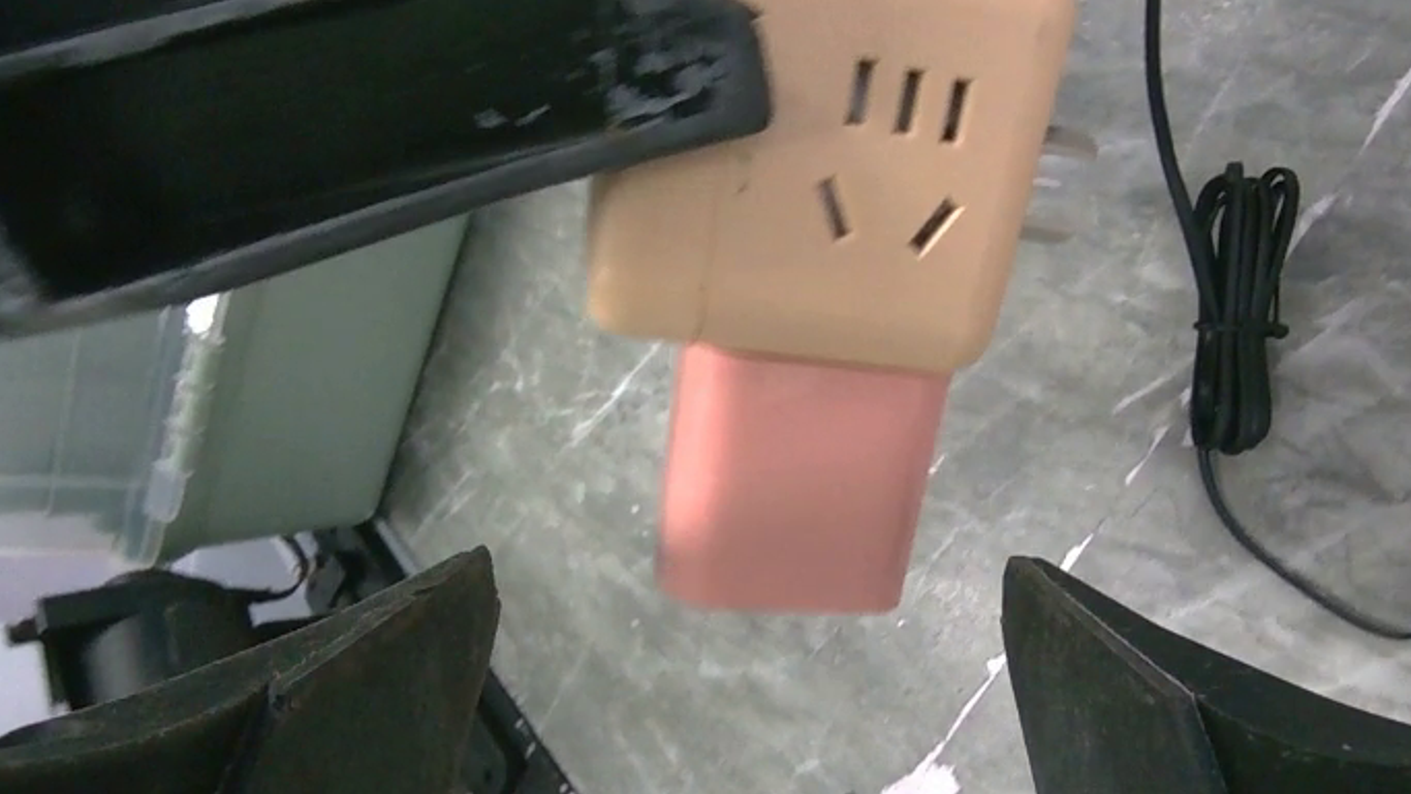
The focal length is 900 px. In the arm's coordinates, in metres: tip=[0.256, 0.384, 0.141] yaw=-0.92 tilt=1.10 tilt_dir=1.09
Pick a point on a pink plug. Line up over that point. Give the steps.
Pink plug: pixel (792, 478)
Where the gripper would land: (750, 575)
Offset right in the image ~ 0.017 m
Offset up in the image ~ 0.015 m
Image right, in the arm's axes = (cos(yaw), sin(yaw)) = (cos(-0.92), sin(-0.92)) = (0.606, -0.796)
Image up, in the arm's axes = (-sin(yaw), cos(yaw)) = (0.796, 0.606)
Move = offset right * image right + offset up * image up = 0.017 * (0.606, -0.796) + 0.015 * (0.796, 0.606) = (0.022, -0.004) m
Target = tip + move = (0.256, 0.384) + (0.022, -0.004) = (0.278, 0.380) m
Length of the move = sqrt(0.022**2 + (-0.004)**2) = 0.022 m
Already lined up (within 0.02 m)? 0.022 >= 0.02, so no
